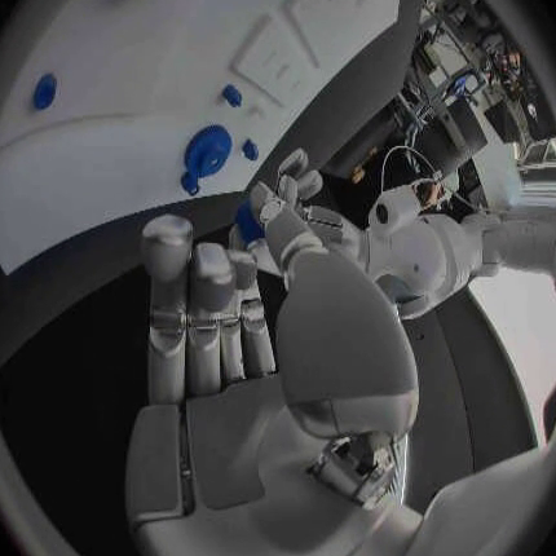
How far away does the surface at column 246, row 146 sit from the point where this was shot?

Around 21.7 centimeters

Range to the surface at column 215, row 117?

Around 14.7 centimeters

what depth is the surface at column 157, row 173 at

Around 14.9 centimeters

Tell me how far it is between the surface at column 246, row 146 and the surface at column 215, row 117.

Around 7.5 centimeters

